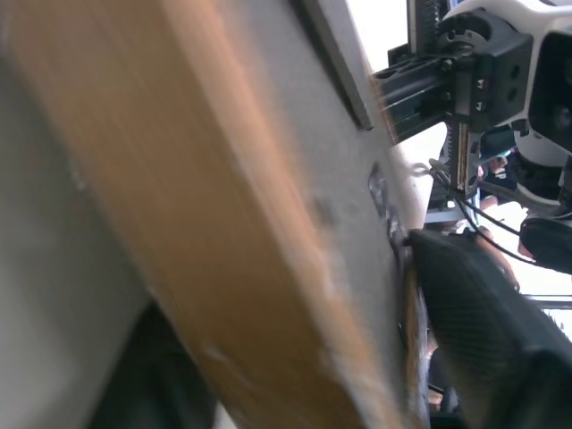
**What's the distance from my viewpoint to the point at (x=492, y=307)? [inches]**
2.4

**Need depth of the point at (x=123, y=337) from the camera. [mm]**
65

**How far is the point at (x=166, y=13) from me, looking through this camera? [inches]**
1.8

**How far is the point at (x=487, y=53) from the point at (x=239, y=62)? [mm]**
128

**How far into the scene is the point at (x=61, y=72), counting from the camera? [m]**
0.052

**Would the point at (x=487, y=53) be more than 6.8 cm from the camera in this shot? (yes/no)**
yes

